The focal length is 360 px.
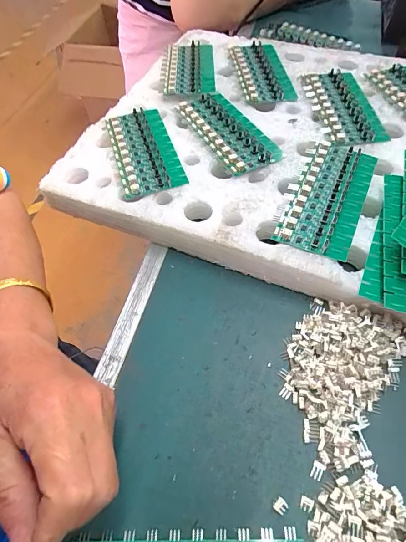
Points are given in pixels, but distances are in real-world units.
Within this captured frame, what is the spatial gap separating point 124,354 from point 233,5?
2.049ft

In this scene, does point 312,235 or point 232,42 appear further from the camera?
point 232,42

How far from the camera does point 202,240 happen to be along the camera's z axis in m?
0.32

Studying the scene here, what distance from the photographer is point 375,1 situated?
583 mm

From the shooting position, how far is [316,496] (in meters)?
0.23

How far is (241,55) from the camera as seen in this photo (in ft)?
1.56

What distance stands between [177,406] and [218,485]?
0.06 m

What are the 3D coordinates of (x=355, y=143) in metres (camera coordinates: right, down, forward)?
(0.157, -0.132, 0.375)

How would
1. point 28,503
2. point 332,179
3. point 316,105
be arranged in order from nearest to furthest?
1. point 28,503
2. point 332,179
3. point 316,105

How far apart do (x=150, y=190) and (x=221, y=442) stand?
229 mm

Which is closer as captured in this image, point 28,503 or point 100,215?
point 28,503

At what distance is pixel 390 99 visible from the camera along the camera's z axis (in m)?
0.41

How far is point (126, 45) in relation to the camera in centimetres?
87.2

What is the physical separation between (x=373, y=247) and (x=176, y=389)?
0.20 meters

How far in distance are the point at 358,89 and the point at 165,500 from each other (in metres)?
0.47

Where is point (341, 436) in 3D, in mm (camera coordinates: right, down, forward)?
(93, 112, 246)

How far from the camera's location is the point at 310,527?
0.724ft

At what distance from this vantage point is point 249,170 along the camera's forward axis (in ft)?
1.19

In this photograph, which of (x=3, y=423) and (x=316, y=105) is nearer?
(x=3, y=423)

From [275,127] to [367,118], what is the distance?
0.322 ft

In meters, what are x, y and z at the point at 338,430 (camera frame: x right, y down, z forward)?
(0.093, 0.109, 0.248)

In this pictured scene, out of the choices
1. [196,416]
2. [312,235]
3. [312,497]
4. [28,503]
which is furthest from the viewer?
[312,235]

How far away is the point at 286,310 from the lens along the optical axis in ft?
1.01
